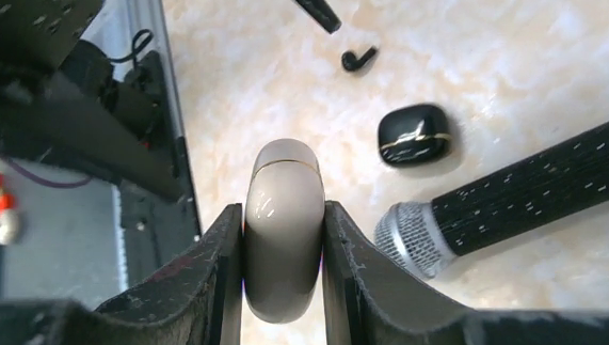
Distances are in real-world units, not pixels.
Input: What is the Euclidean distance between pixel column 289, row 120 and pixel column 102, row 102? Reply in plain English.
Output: Roughly 8.5 inches.
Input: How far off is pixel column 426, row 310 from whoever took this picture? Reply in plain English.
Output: The depth is 2.8 inches.
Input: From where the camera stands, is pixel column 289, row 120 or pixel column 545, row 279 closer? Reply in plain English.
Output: Closer: pixel column 545, row 279
